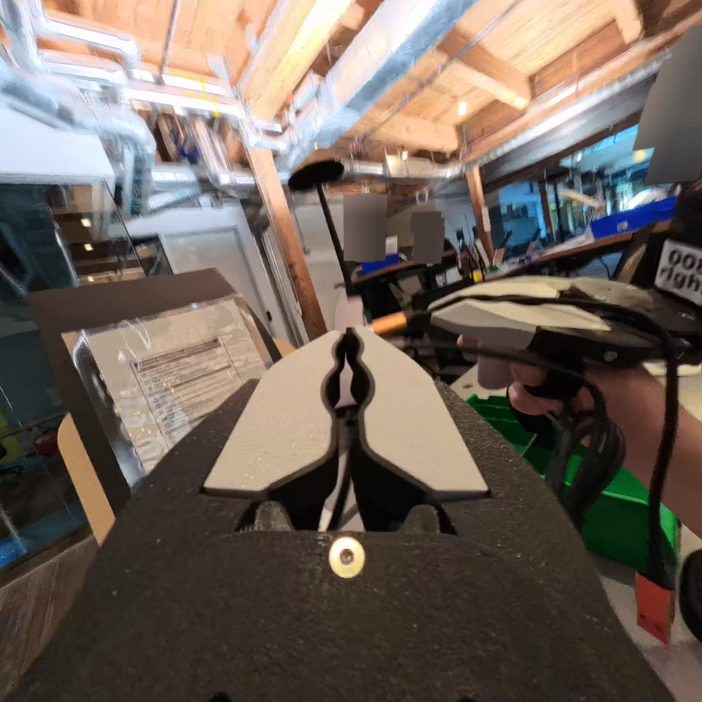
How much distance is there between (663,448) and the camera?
164mm

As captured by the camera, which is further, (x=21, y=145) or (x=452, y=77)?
(x=452, y=77)

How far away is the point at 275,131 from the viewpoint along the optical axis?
2.95 meters

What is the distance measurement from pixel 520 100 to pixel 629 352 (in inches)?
246.91

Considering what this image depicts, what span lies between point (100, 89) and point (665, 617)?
3416 millimetres

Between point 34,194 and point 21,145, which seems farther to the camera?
point 34,194

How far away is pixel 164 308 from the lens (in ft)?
1.60

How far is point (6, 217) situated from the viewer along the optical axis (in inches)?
118.64

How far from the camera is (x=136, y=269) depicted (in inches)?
135.05

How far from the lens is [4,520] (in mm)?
2359

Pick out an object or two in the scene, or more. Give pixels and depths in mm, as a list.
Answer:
- red tag (653, 607): 236 mm
- green bin (626, 513): 304 mm

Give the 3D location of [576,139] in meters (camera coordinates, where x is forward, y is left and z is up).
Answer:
(4.939, -3.780, 3.553)

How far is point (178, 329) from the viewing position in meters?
0.46

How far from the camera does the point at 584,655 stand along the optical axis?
40 mm

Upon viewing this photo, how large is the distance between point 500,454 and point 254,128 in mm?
3442

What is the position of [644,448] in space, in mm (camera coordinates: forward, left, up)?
(183, -182, -60)

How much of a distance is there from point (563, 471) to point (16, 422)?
614.8 cm

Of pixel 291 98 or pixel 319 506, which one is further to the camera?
pixel 291 98
